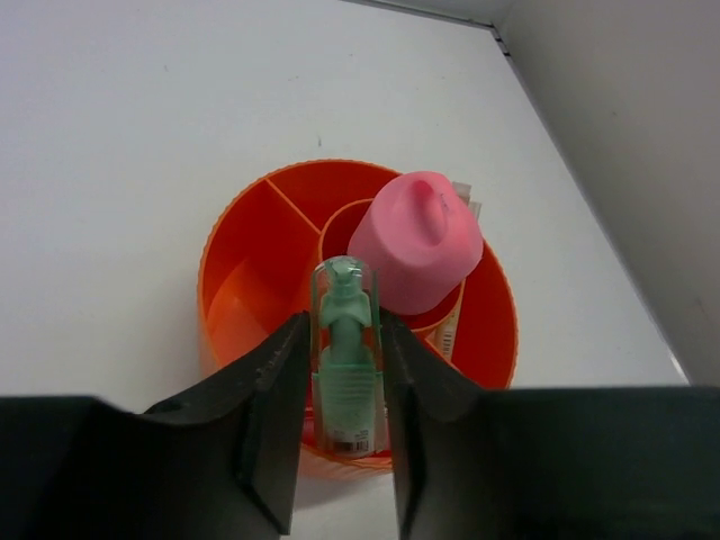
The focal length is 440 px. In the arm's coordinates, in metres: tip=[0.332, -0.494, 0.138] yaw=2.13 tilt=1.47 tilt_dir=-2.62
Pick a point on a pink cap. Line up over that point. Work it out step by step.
Pink cap: pixel (419, 236)
Where the gripper would land: (344, 325)
Offset right in the picture ~ 0.014 m
Offset up in the picture ~ 0.020 m
Picture right, in the arm's axes = (cos(yaw), sin(yaw)) = (cos(2.13), sin(2.13)) = (-0.531, 0.848)
Picture up, in the arm's axes = (-sin(yaw), cos(yaw)) = (-0.848, -0.531)
Move = offset right * picture right + offset up * picture up = 0.014 * (-0.531, 0.848) + 0.020 * (-0.848, -0.531) = (-0.024, 0.001) m
New position = tip + move = (0.332, -0.494) + (-0.024, 0.001) = (0.308, -0.493) m
Distance to move = sqrt((-0.024)**2 + 0.001**2) = 0.024 m
Lined up before moving (within 0.02 m)? 0.024 >= 0.02, so no
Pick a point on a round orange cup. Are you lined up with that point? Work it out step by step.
Round orange cup: pixel (263, 250)
Where the gripper would land: (344, 325)
Offset right in the picture ~ -0.024 m
Offset up in the picture ~ 0.067 m
Picture right, in the arm's axes = (cos(yaw), sin(yaw)) = (cos(2.13), sin(2.13)) = (-0.531, 0.848)
Picture up, in the arm's axes = (-sin(yaw), cos(yaw)) = (-0.848, -0.531)
Move = offset right * picture right + offset up * picture up = -0.024 * (-0.531, 0.848) + 0.067 * (-0.848, -0.531) = (-0.044, -0.056) m
New position = tip + move = (0.332, -0.494) + (-0.044, -0.056) = (0.288, -0.550) m
Distance to move = sqrt((-0.044)**2 + (-0.056)**2) = 0.071 m
Lined up (within 0.02 m)? 0.071 >= 0.02, so no
